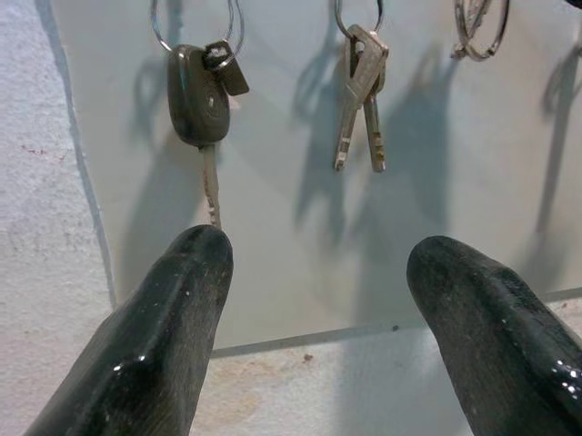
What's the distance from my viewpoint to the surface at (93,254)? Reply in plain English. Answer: 0.176 m, roughly.
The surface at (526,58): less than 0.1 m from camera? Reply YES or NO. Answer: NO
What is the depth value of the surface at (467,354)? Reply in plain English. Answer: The surface at (467,354) sits about 0.076 m away.
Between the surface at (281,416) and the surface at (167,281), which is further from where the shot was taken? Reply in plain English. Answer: The farther one is the surface at (281,416).
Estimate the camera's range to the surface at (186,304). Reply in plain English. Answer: Approximately 0.068 m.
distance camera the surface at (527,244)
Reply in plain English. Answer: Estimated at 0.224 m.
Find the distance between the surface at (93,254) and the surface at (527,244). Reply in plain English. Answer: Close to 0.242 m.
